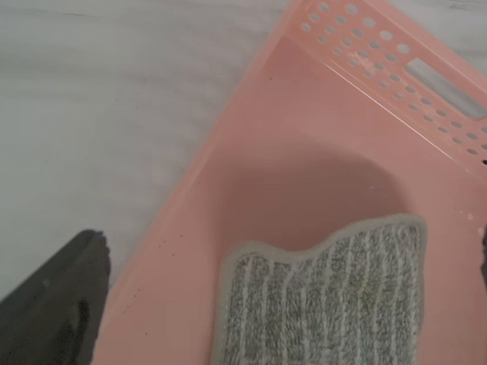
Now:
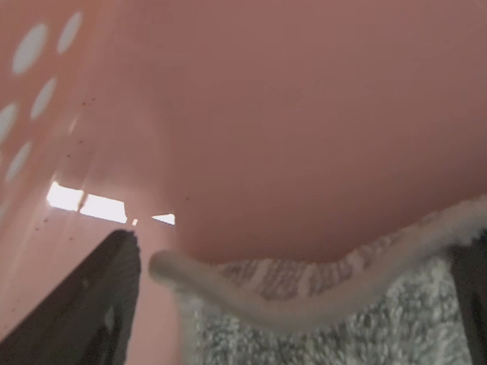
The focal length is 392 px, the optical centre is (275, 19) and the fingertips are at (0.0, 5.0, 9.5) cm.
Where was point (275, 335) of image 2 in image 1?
[274, 261]
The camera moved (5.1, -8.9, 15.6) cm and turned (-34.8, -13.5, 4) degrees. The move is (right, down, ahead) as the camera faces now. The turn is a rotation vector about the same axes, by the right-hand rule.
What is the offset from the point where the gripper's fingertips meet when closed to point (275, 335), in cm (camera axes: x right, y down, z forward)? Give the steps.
Same point in image 1: (274, 261)
Lens distortion: small
Corrected for the turn = (274, 261) rotated by (34.8, 13.5, -4) degrees = (371, -4)
Parallax in y = -4 - 335 = -339 px
Pixels from centre = -4 - 19 = -23 px
Depth = (focal length × move down - pixels from centre × move ahead) / parallax = (392 × (-8.9) - (-23) × 15.6) / (-339) = (-3488.8 - (-358.8)) / (-339) = -3130 / (-339) = 9.2 cm
Right of the camera ≈ 0.0 cm
Down from the camera ≈ 7.0 cm
From the fingertips = (right, down, depth) - fingertips = (0.0, 7.0, 9.2) - (0.0, 5.0, 9.5) = (0.0, 2.0, -0.3) cm
Would closing now pinch that exact spot? maybe
